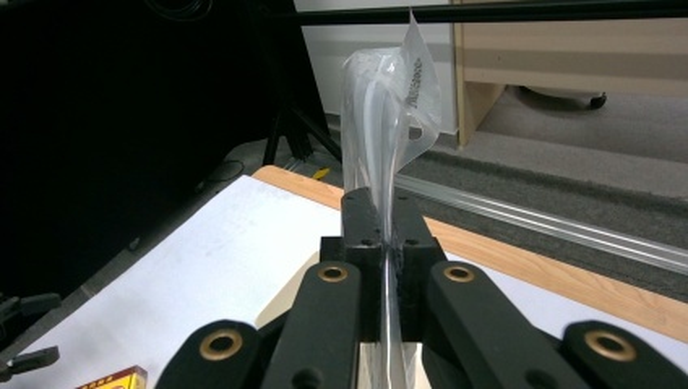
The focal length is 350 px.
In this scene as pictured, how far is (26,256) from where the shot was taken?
121.1cm

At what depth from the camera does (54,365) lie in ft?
1.666

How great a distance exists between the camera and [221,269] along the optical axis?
0.569m

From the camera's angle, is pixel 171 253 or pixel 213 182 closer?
pixel 171 253

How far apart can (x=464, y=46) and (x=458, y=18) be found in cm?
42.0

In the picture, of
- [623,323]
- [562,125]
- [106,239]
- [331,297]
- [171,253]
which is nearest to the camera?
[331,297]

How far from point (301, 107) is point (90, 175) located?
34.64 inches

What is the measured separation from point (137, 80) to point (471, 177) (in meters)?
1.335

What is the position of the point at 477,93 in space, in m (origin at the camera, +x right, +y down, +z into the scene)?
(0.600, -0.450, 1.564)

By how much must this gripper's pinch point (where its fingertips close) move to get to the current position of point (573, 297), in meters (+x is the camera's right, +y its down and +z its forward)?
(0.267, 0.118, 0.307)

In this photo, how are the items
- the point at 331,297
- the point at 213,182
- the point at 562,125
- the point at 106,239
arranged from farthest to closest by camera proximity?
the point at 213,182
the point at 562,125
the point at 106,239
the point at 331,297

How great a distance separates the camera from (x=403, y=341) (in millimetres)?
82

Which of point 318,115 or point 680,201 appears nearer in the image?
point 680,201

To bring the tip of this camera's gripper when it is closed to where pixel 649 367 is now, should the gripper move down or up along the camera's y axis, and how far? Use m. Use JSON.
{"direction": "down", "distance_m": 0.018}

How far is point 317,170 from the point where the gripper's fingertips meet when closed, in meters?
1.640

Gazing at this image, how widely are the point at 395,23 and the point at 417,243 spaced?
1.116 m

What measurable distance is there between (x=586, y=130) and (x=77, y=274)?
2167 millimetres

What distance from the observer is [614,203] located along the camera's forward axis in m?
1.206

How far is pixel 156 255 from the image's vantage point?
633 mm

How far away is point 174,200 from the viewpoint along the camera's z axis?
61.33 inches

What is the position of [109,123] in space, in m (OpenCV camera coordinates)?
(-0.833, -0.251, 1.249)

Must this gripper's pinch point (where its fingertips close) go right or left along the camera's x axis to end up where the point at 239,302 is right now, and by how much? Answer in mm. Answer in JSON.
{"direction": "left", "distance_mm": 160}

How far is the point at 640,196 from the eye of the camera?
1.199 metres

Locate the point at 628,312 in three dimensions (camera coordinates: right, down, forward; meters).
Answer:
(0.321, 0.133, 0.393)

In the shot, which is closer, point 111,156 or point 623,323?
point 623,323

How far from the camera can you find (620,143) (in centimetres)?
139.8

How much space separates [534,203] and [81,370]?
1.353 metres
